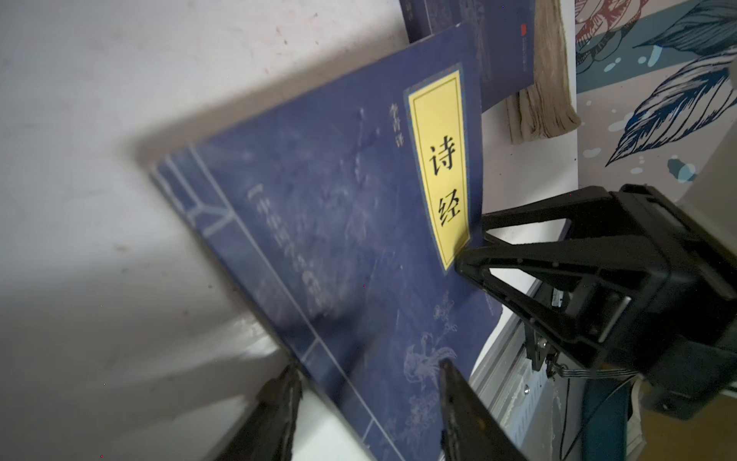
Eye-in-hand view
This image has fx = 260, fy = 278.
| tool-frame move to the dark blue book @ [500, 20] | right by 95 millimetres, up by 128 millimetres and forward by 162 millimetres |
